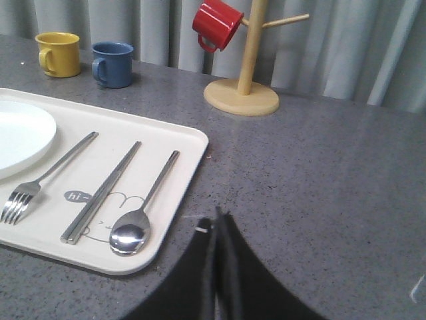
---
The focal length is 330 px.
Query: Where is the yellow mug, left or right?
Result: left
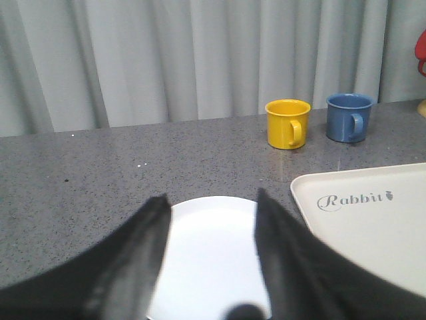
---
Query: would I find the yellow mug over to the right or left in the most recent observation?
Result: right
